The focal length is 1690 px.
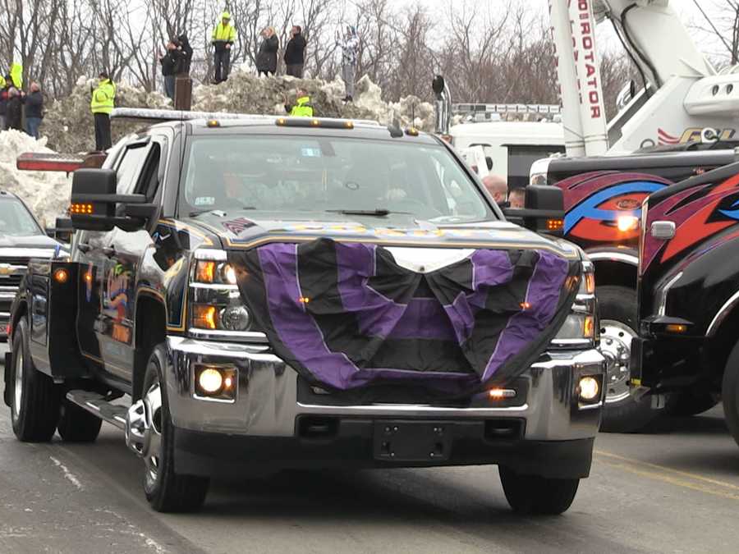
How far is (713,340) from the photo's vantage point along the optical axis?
10686 millimetres

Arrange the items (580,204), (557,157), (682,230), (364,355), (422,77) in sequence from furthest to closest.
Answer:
(422,77) > (557,157) > (580,204) > (682,230) > (364,355)

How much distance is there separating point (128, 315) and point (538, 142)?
21125 millimetres

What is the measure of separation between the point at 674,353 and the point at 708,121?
912cm

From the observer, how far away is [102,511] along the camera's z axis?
844 centimetres

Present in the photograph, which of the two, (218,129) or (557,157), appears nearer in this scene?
(218,129)

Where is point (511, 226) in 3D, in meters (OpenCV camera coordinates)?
(0.73, -0.26, 8.73)

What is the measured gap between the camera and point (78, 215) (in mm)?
9038

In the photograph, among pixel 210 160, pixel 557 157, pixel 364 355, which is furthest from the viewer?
pixel 557 157

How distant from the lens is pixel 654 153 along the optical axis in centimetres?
1389

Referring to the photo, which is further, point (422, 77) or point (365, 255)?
point (422, 77)

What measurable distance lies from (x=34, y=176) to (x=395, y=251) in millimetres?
28495

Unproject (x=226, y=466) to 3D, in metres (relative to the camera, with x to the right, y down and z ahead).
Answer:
(-0.65, 0.87, 7.72)

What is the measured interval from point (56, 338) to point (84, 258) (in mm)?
531

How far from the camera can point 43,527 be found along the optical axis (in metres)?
7.99

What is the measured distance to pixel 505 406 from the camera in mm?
7804

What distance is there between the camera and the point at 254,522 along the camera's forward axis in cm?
816

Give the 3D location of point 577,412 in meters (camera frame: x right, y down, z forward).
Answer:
(0.97, 0.63, 7.94)

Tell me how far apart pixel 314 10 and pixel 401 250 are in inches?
2515

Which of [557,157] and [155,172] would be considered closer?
[155,172]

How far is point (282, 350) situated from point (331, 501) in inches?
64.9

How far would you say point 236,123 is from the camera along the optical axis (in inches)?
372

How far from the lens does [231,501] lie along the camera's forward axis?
876 centimetres
